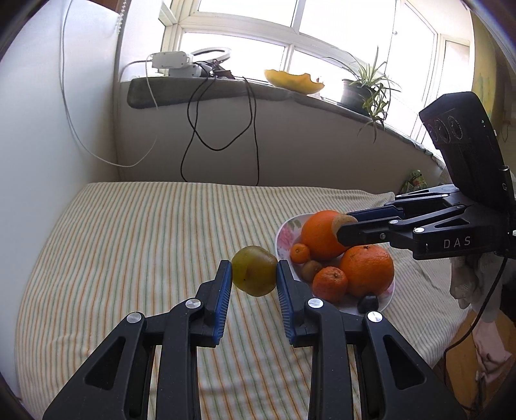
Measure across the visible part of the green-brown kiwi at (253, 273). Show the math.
Actual span ~ 3.3 cm
Edge pixels: (252, 296), (255, 245)
Span in the image = sqrt((255 - 252)**2 + (296 - 245)**2) = 51 px
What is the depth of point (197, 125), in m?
0.445
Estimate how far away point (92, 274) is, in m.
0.171
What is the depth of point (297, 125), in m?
0.512
